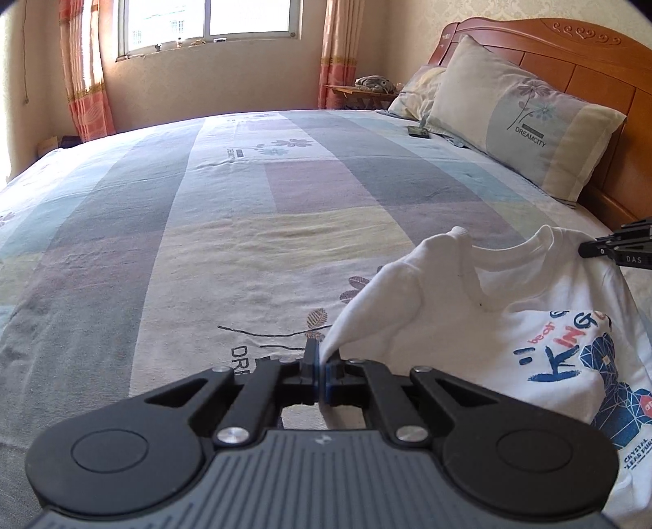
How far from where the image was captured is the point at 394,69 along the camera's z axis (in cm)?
186.1

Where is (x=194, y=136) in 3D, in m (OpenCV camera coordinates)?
(-0.402, -0.433, 0.821)

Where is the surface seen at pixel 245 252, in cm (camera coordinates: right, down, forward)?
(-9.7, -2.9, 37.1)

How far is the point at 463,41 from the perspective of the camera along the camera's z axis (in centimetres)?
77.3

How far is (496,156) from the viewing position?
30.93 inches

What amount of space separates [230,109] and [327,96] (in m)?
0.722

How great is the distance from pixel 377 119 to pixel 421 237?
3.155ft

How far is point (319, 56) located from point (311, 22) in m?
0.305

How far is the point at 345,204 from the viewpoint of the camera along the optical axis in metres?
0.480

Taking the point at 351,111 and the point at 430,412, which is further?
the point at 351,111

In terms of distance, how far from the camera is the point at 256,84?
1869mm

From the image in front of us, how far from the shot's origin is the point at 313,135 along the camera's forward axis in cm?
84.0

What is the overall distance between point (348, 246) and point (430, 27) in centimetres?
189.6

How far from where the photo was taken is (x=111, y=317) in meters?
0.269

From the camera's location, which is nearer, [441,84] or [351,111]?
[441,84]

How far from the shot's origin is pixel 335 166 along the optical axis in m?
0.616

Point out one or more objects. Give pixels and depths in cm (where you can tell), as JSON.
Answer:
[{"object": "bed", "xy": [244, 203], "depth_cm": 46.4}, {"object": "pillow", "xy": [525, 118], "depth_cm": 63.4}, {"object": "wooden headboard", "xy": [571, 62]}, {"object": "small dark remote", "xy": [419, 131], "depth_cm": 101.6}, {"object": "window", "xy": [203, 21]}]

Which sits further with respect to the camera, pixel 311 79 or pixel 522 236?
pixel 311 79
